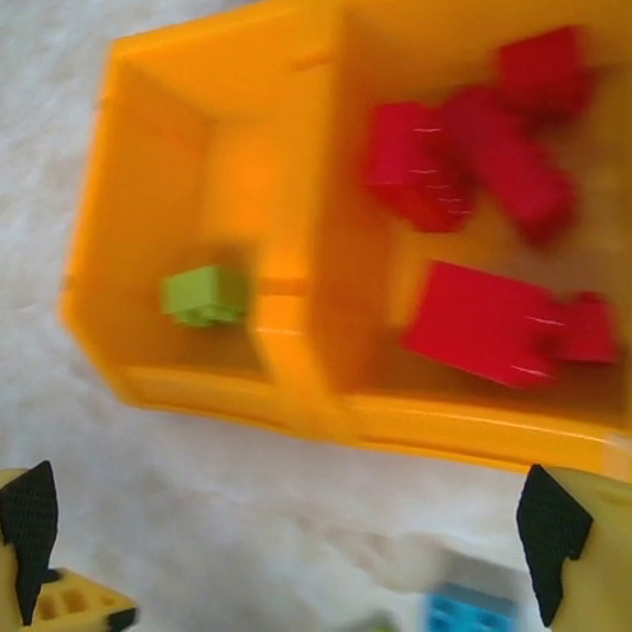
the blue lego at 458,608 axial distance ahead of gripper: 2.9 inches
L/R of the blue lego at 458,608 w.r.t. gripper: right
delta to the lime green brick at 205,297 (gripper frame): 1.4 inches left, 2.5 inches down, 7.3 inches forward
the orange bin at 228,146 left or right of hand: left
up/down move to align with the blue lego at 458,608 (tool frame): 5.2 inches down
